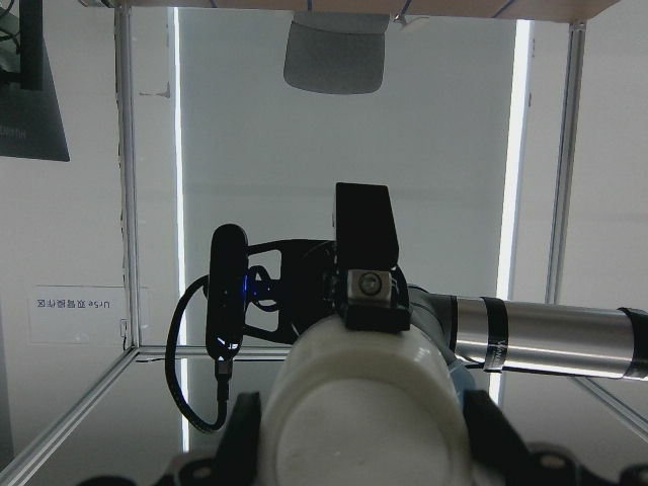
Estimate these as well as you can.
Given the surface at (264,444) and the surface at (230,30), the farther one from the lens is the surface at (230,30).
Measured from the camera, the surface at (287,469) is 0.13 meters away.
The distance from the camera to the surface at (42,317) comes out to 2.48 meters.
